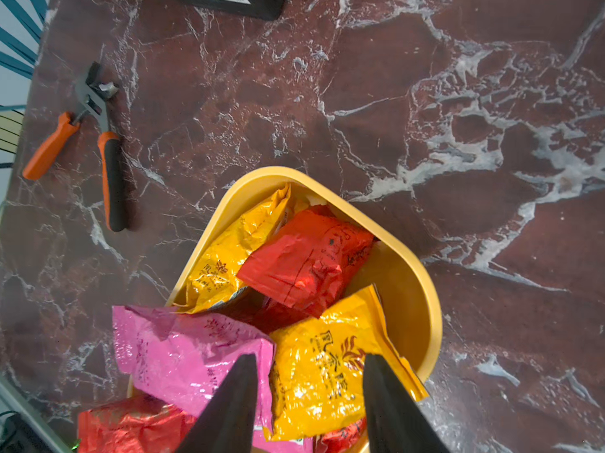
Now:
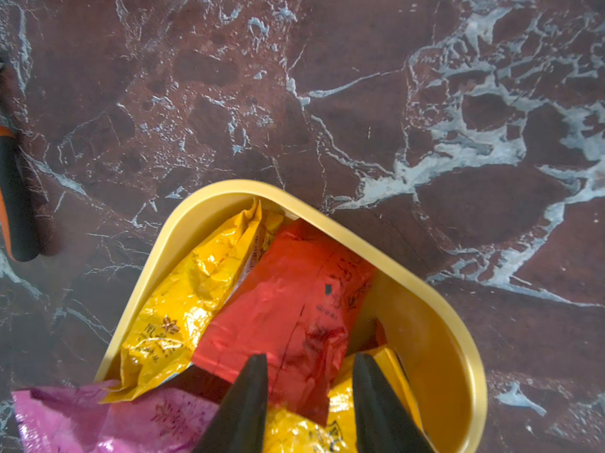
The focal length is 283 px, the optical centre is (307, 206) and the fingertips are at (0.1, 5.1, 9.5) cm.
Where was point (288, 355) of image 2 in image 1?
[299, 278]
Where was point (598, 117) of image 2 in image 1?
[563, 134]
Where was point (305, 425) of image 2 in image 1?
[307, 334]
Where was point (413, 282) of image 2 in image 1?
[399, 246]
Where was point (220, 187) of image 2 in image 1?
[263, 171]
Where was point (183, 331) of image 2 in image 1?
[229, 273]
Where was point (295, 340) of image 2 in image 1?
[305, 269]
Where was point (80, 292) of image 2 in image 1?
[151, 259]
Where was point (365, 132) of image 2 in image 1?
[375, 142]
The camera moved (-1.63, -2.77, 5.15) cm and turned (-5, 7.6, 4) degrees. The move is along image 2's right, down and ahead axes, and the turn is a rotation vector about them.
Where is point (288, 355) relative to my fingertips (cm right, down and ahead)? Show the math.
Match in image 1: (299, 278)
Lens distortion: small
With the camera's turn undone = (299, 278) rotated by (5, -7.6, -4) degrees = (266, 255)
Disparity in y = 255 - 355 = -100 px
Pixels from centre = 255 - 206 = 49 px
Depth = (focal length · move down - pixels from centre · move ahead) / disparity = (283 · (-2.77) - 49 · 5.15) / (-100) = (-783.91 - 252.35) / (-100) = -1036.26 / (-100) = 10.4 cm
Right of the camera ≈ -0.7 cm
Down from the camera ≈ 5.1 cm
Offset = (right, down, depth) - fingertips = (-0.7, 5.1, 10.4) - (0.1, 5.1, 9.5) = (-0.8, 0.0, 0.9) cm
Between the fingers? maybe
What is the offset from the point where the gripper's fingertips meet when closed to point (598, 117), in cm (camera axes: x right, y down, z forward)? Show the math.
Match in image 1: (563, 134)
Lens distortion: small
With the camera's turn undone = (563, 134) rotated by (5, -7.6, -4) degrees = (502, 100)
Disparity in x = 502 - 598 = -96 px
Pixels from centre = 502 - 307 = 195 px
Depth = (focal length · move right - pixels from centre · move ahead) / disparity = (283 · (-1.63) - 195 · 5.15) / (-96) = (-461.29 - 1004.25) / (-96) = -1465.54 / (-96) = 15.3 cm
Right of the camera ≈ 15.8 cm
Down from the camera ≈ -4.5 cm
Offset = (right, down, depth) - fingertips = (15.8, -4.5, 15.3) - (0.1, 5.1, 9.5) = (15.7, -9.6, 5.8) cm
Between the fingers? no
